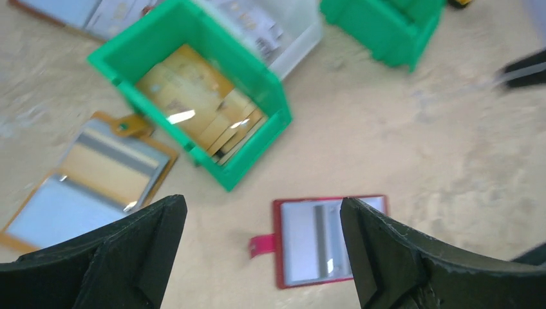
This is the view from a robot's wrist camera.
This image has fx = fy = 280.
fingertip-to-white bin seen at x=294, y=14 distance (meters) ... 0.302
